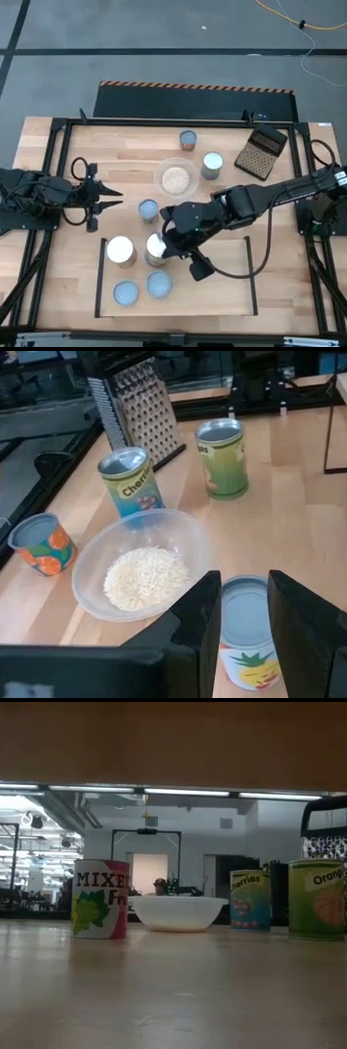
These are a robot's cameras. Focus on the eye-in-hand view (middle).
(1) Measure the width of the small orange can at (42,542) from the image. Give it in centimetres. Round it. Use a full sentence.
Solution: A grasp on the small orange can at (42,542) requires a jaw opening of about 6cm.
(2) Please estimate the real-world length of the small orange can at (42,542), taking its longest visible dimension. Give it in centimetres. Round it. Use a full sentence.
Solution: Based on the photo, the length of the small orange can at (42,542) is estimated at 9cm.
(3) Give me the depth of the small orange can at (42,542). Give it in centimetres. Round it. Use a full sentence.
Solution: From where the picture was taken, the small orange can at (42,542) is about 39cm away.
